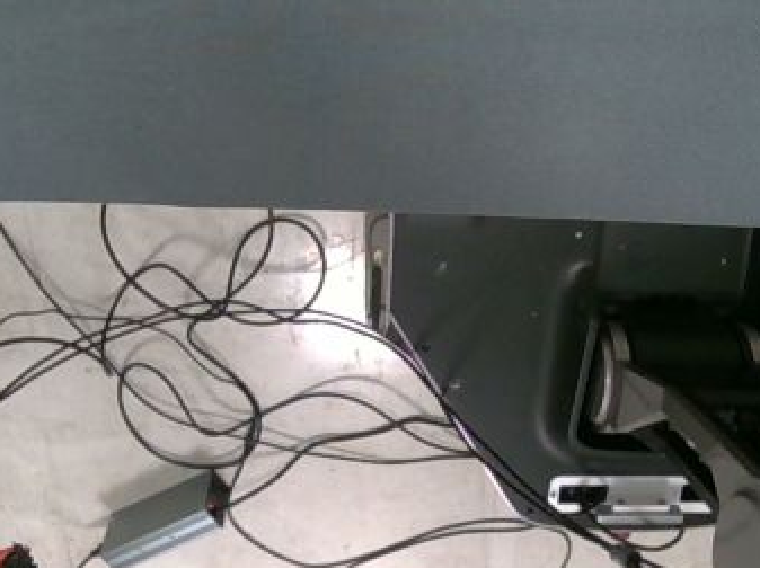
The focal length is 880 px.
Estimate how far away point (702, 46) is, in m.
0.23
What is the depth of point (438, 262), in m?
0.90
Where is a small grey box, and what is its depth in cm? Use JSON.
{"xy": [183, 512], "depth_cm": 138.1}
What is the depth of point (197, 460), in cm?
142.4
